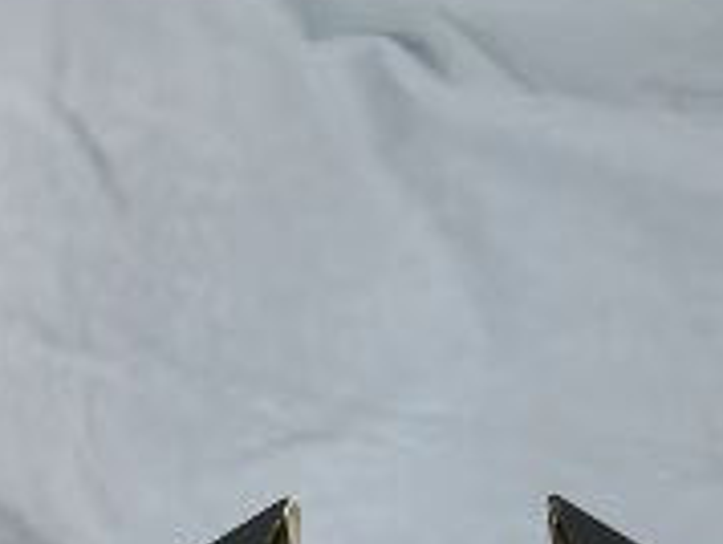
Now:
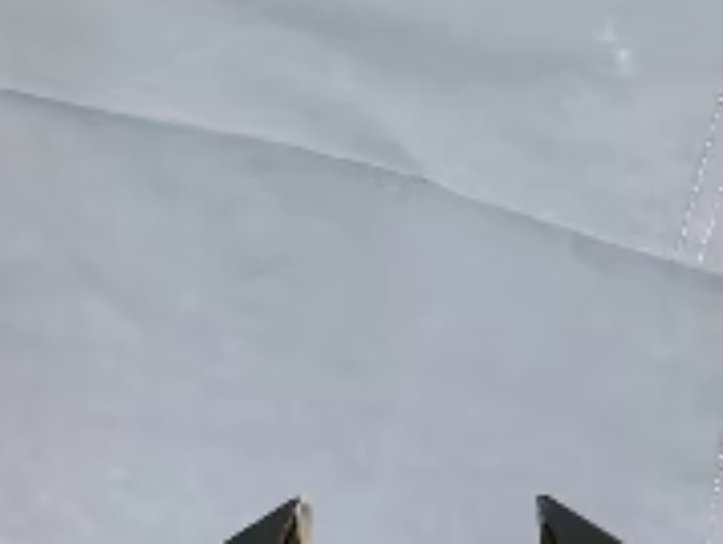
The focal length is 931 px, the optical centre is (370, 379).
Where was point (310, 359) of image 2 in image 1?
[476, 432]
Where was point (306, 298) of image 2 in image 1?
[479, 377]
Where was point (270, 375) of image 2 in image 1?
[436, 443]
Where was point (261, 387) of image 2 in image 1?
[427, 453]
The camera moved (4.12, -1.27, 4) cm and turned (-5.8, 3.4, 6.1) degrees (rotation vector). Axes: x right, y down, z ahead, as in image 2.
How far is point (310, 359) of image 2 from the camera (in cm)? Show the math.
In image 1: (476, 432)
Lens distortion: small
Corrected for the turn = (476, 432) rotated by (5.8, -3.4, -6.1) degrees = (420, 329)
Shift in x = 420 - 310 = 110 px
Pixels from centre = 420 - 370 = 50 px
Depth = (focal length · move right - pixels from centre · move ahead) / shift = (931 · 4.12 - 50 · 4) / 110 = (3835.72 - 200) / 110 = 3635.72 / 110 = 33.1 cm
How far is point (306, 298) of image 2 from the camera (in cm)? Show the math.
In image 1: (479, 377)
Lens distortion: small
Corrected for the turn = (479, 377) rotated by (5.8, -3.4, -6.1) degrees = (418, 274)
Shift in x = 418 - 306 = 112 px
Pixels from centre = 418 - 370 = 48 px
Depth = (focal length · move right - pixels from centre · move ahead) / shift = (931 · 4.12 - 48 · 4) / 112 = (3835.72 - 192) / 112 = 3643.72 / 112 = 32.5 cm
